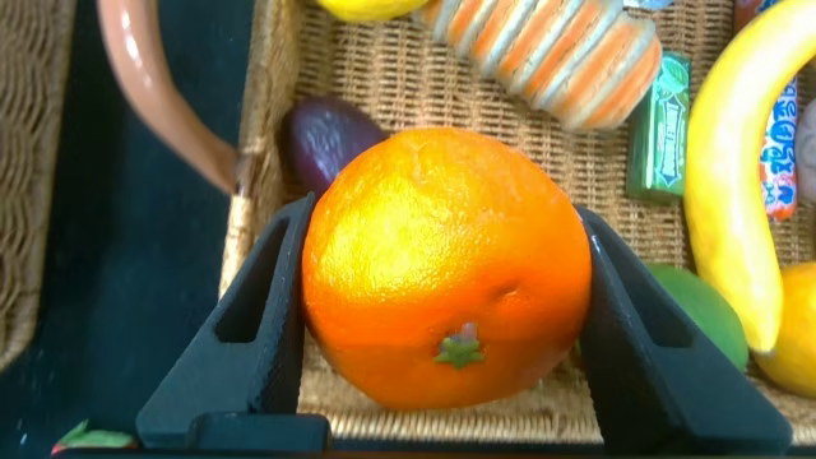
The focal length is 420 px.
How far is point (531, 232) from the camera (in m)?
0.086
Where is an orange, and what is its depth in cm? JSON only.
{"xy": [445, 267], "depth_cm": 8.1}
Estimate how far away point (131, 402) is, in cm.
20.6
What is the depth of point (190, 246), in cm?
21.8
